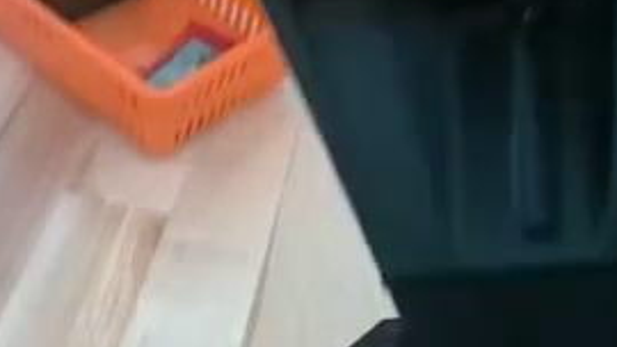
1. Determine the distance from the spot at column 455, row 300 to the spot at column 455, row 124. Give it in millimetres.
I'd say 19 millimetres.
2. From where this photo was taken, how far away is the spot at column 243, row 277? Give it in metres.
Roughly 0.327 metres.
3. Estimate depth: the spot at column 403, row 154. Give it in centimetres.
The spot at column 403, row 154 sits about 8.2 centimetres away.
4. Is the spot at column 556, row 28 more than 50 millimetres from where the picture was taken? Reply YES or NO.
YES
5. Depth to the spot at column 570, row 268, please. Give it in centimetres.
Approximately 7.3 centimetres.
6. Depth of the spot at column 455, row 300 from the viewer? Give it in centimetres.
Maybe 7.8 centimetres.
